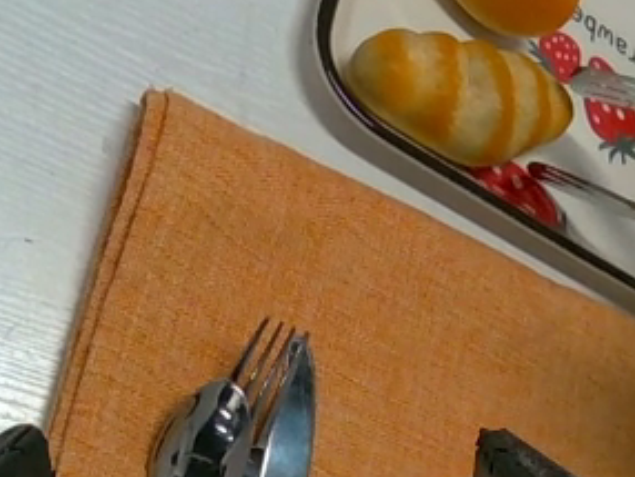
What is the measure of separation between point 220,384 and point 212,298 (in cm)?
4.1

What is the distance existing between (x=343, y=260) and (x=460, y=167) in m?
0.097

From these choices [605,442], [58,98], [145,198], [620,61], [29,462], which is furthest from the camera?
[620,61]

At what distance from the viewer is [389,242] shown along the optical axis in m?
0.377

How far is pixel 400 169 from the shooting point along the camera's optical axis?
1.359ft

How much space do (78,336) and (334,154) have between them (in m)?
0.151

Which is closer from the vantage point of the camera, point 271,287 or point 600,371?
point 271,287

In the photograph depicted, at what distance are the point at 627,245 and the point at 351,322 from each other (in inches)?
8.09

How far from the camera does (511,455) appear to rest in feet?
0.410

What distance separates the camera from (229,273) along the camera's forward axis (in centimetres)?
33.2

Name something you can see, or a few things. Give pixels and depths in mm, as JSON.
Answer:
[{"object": "striped roll", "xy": [458, 94], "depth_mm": 400}]

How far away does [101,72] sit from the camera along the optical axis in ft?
1.137

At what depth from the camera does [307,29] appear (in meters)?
0.411

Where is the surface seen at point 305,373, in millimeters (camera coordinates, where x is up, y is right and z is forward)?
(-53, -5, 341)

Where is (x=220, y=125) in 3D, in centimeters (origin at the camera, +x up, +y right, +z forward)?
(4.3, -3.7, 34.1)

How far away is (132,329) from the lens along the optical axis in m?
0.300

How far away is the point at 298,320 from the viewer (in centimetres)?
34.8

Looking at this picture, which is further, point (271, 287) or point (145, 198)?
point (271, 287)
